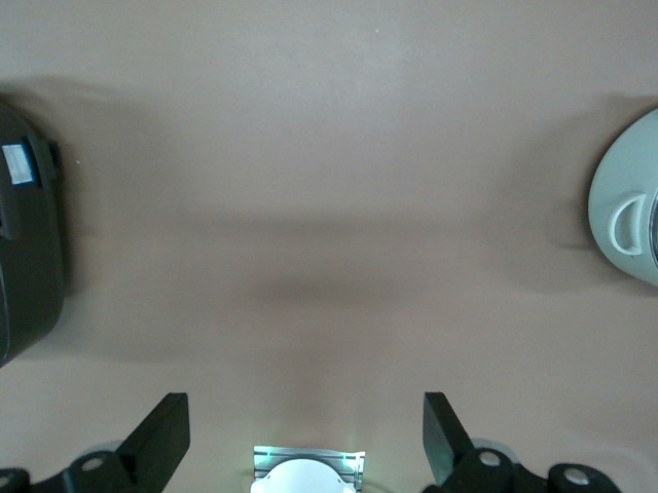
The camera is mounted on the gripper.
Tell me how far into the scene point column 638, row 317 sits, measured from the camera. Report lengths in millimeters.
610 mm
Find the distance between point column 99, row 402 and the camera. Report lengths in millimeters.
661 mm
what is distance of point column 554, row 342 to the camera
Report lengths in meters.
0.62 m
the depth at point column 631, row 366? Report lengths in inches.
25 in
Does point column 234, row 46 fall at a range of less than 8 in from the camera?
No
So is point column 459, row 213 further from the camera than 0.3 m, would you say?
Yes
